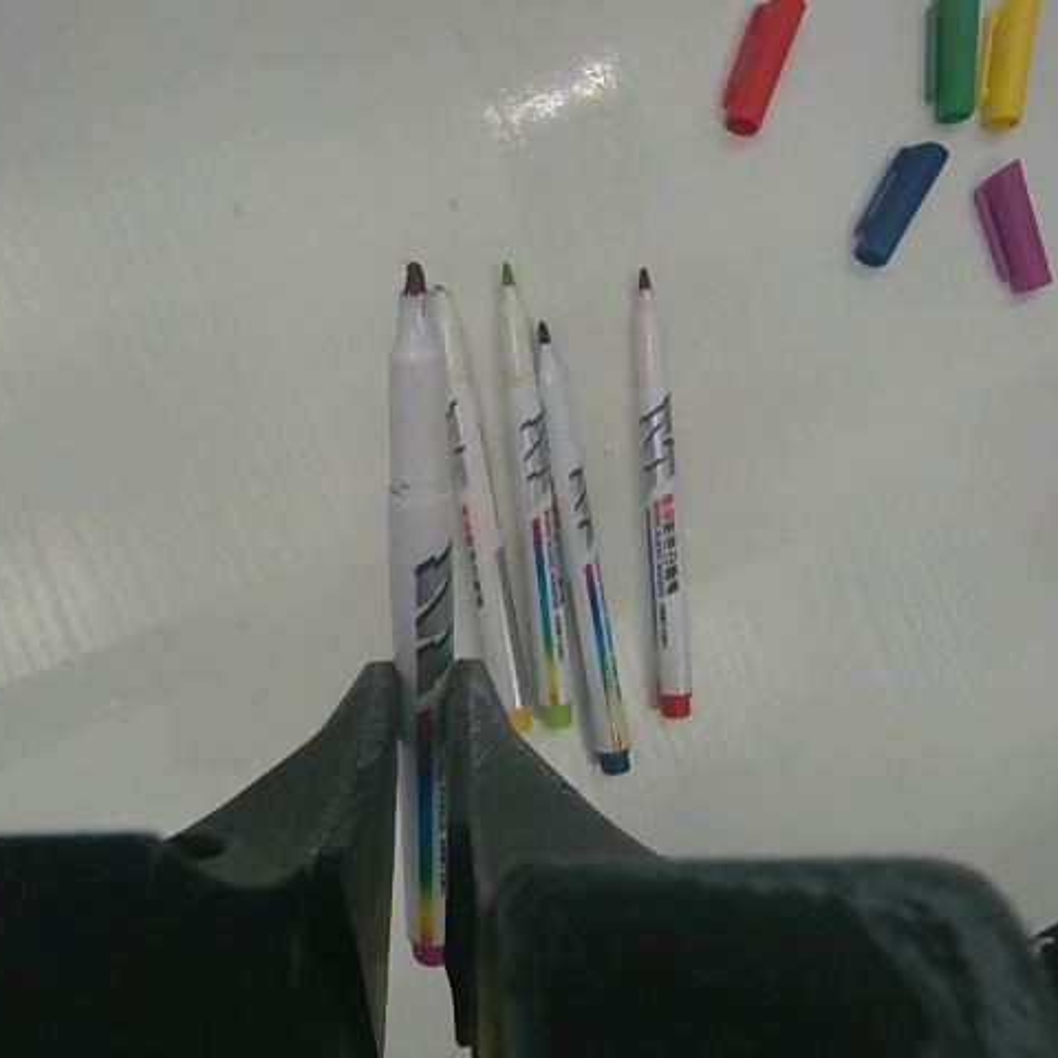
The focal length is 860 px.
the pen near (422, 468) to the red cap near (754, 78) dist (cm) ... 20.4
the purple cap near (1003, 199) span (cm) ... 4.0
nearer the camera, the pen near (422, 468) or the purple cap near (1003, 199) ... pen
